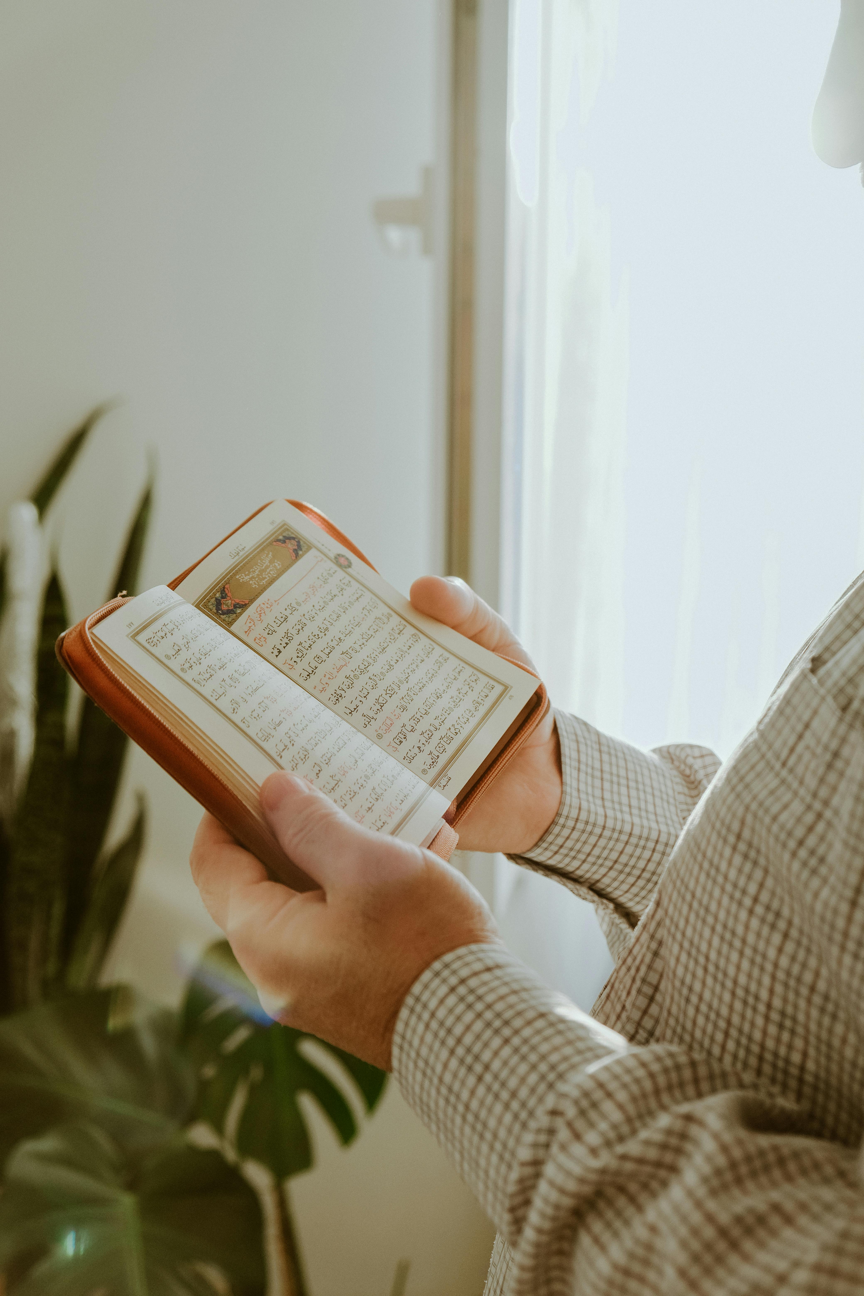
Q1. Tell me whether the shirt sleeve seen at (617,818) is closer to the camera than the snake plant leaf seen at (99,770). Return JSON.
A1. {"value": true}

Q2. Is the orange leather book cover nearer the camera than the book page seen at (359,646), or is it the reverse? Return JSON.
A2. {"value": "orange leather book cover"}

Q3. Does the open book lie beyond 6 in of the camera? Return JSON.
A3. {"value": true}

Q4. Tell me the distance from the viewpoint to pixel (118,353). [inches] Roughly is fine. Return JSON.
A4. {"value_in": 28}

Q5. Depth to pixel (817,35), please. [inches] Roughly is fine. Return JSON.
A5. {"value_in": 17}

